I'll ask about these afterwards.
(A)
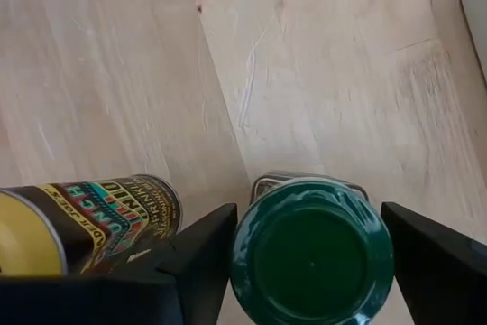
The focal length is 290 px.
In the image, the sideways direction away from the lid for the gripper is right.
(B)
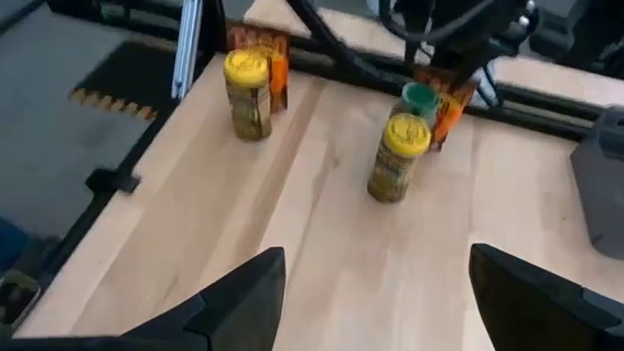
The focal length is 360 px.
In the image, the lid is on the right.
